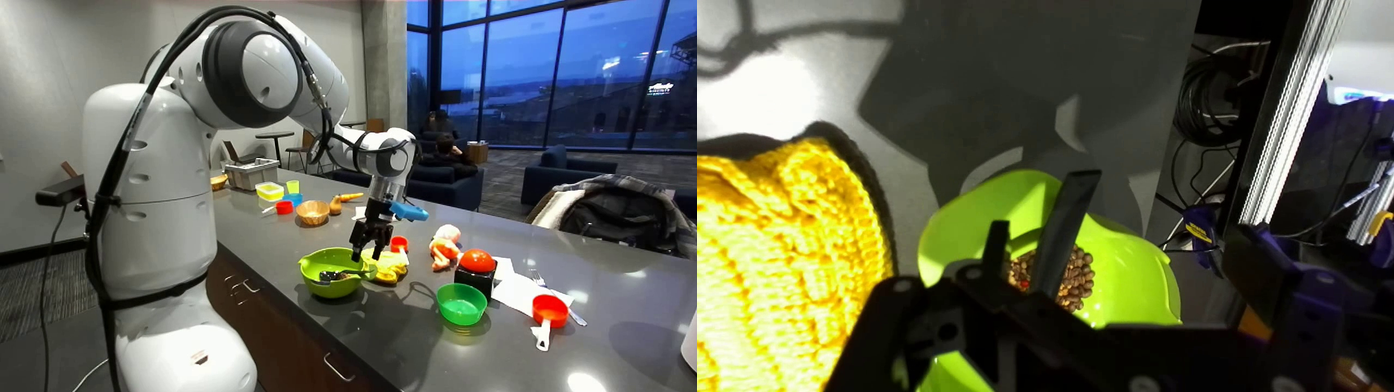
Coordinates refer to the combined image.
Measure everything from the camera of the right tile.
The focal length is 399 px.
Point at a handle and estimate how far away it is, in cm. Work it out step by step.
Pixel: (1067, 223)
Opposite edges: (1045, 223), (1077, 235)
Size in pixels = sqrt((1077 - 1045)**2 + (235 - 223)**2) = 34 px
Physical size ~ 1.7 cm
Distance from the camera = focal length * physical size / size in pixels = 399 * 1.7 / 34 = 19.9 cm
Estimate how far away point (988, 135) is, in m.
0.270
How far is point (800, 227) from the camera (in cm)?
19.1
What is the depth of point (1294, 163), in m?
0.536
